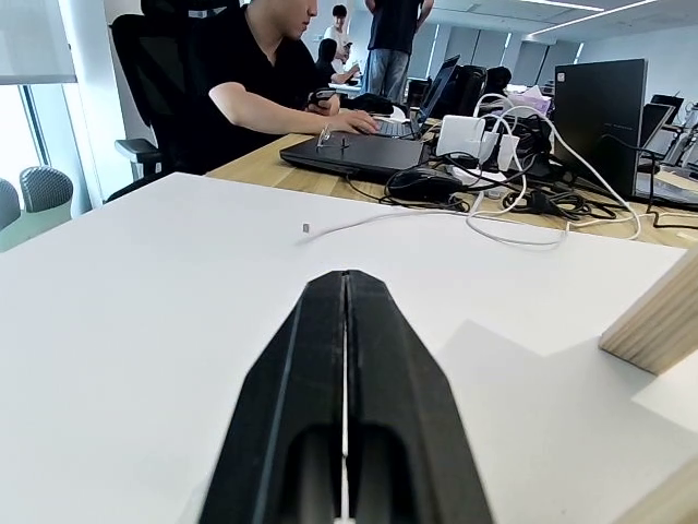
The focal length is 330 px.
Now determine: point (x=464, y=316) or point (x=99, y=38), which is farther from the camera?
point (x=99, y=38)

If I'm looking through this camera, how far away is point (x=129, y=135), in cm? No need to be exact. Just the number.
127

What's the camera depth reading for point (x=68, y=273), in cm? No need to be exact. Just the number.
24

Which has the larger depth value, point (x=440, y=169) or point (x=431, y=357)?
point (x=440, y=169)

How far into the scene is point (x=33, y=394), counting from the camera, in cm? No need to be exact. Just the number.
15

